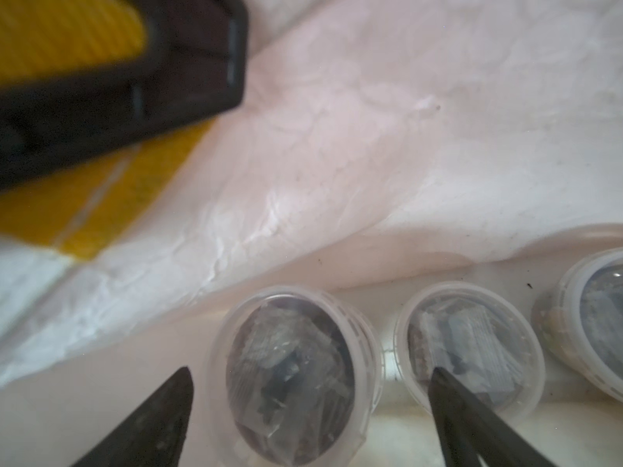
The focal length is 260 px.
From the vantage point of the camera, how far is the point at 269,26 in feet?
0.162

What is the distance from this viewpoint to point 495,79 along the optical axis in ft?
0.211

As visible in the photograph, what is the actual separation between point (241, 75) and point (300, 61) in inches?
0.51

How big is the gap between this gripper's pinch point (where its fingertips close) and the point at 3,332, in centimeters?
8.2

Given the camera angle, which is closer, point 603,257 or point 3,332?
point 3,332

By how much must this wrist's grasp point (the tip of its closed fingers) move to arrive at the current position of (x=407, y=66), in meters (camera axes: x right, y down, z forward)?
(0.022, -0.086, -0.036)

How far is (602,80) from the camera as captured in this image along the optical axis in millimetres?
72

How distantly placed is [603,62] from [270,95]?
8.7 centimetres

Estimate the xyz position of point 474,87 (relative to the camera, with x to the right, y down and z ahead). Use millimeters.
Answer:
(41, -34, 66)

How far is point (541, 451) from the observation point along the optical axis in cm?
14.6

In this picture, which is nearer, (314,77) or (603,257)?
(314,77)

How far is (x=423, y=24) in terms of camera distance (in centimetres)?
5.3

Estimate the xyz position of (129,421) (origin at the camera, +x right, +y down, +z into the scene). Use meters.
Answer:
(-0.047, 0.046, 0.068)

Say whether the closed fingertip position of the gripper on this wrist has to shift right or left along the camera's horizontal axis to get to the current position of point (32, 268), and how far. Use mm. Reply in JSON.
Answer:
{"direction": "left", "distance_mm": 51}

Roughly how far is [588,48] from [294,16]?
7.4 cm

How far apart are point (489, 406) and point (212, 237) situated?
16.4 cm

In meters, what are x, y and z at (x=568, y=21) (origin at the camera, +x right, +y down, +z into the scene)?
(0.060, -0.046, 0.061)

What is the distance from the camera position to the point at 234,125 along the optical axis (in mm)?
56

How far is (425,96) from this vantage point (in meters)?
0.066

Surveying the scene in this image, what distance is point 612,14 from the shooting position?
0.200ft

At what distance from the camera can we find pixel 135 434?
0.064 m

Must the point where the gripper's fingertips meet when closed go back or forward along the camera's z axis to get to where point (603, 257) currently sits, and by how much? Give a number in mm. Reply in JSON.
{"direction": "forward", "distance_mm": 32}

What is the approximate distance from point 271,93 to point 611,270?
0.589 ft
